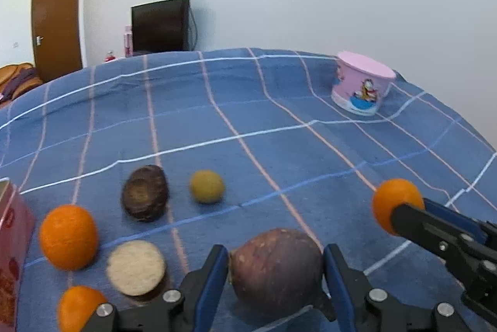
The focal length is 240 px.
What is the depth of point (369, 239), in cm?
17.2
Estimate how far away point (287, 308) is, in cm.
9.9
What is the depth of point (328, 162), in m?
0.236
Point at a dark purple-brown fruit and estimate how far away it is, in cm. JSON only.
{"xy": [276, 272], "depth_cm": 9.6}
